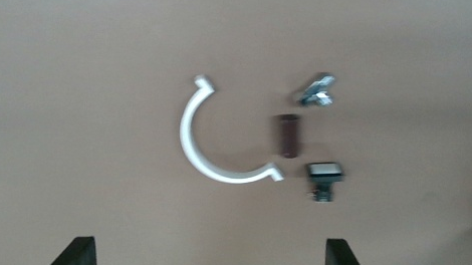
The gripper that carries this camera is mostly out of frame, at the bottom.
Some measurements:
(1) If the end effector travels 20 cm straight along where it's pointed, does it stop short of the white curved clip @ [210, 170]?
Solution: yes
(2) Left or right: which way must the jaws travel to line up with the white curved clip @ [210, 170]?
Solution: left
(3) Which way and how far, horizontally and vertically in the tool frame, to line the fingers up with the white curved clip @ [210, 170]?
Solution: left 2.8 cm; down 6.2 cm
